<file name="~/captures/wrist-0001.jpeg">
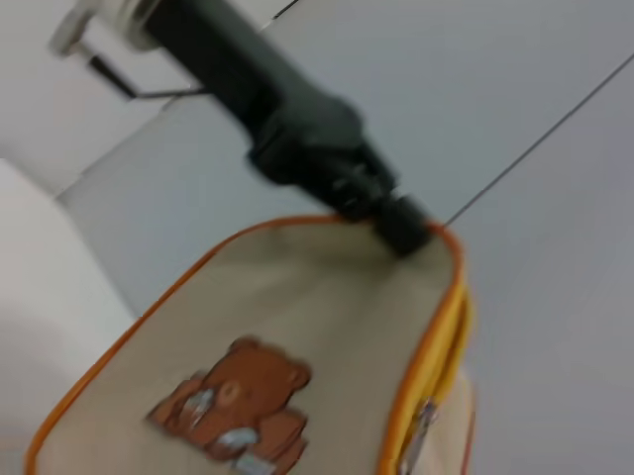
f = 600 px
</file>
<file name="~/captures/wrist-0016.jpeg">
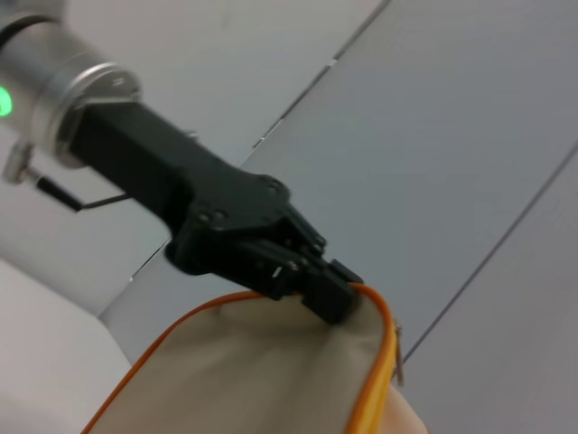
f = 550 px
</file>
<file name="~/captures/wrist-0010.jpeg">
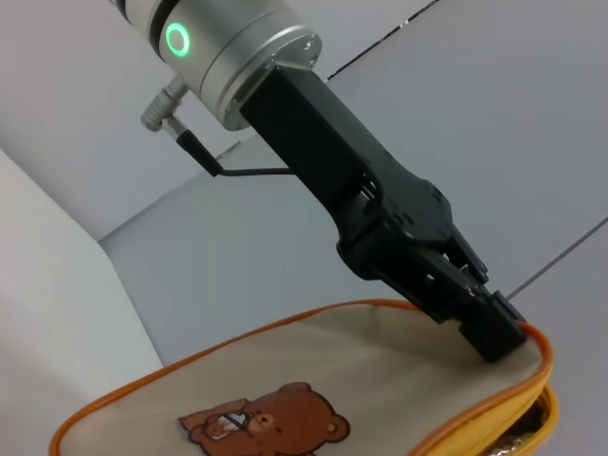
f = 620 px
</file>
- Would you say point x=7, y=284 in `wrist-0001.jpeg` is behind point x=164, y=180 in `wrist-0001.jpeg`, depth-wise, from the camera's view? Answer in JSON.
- {"estimate": false}
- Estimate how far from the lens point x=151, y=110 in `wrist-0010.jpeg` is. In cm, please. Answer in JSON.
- {"estimate_cm": 24.3}
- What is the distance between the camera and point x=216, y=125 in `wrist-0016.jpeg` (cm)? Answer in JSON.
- {"estimate_cm": 77.9}
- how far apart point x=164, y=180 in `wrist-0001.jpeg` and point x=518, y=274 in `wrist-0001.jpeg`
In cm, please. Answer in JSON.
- {"estimate_cm": 43.8}
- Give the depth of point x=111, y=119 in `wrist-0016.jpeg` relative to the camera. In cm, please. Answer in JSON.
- {"estimate_cm": 19.4}
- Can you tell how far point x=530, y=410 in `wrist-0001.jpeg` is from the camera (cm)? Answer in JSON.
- {"estimate_cm": 49.8}
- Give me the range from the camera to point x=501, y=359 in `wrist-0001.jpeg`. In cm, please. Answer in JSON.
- {"estimate_cm": 52.3}
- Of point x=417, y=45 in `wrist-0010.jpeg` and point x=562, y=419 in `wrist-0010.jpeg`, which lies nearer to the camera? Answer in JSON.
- {"estimate": "point x=562, y=419 in `wrist-0010.jpeg`"}
